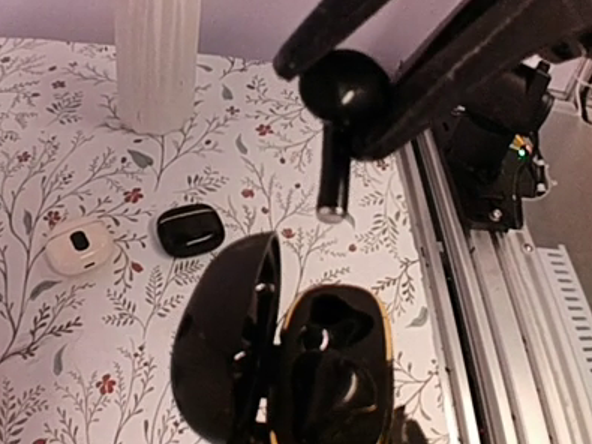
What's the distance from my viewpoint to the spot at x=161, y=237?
15.7 inches or so.
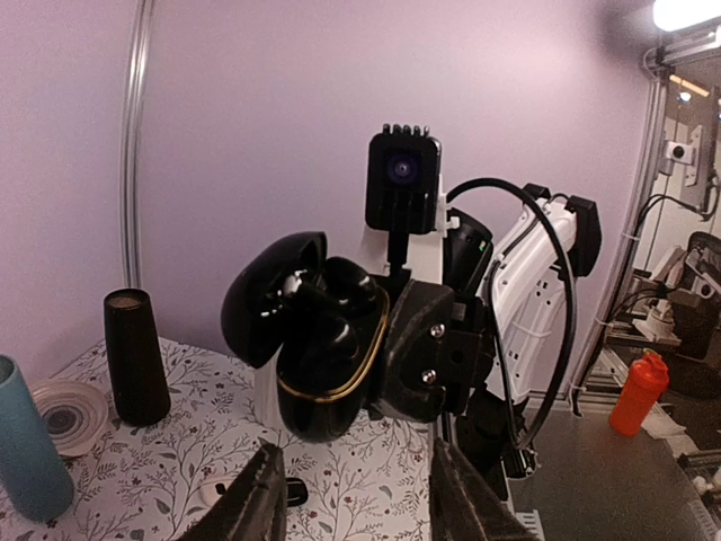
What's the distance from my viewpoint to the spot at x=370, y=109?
25.2 inches or so.
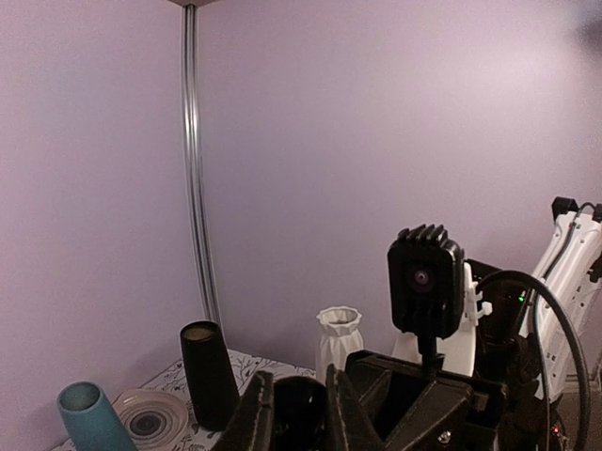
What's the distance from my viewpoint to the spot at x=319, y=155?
26.1 inches or so.
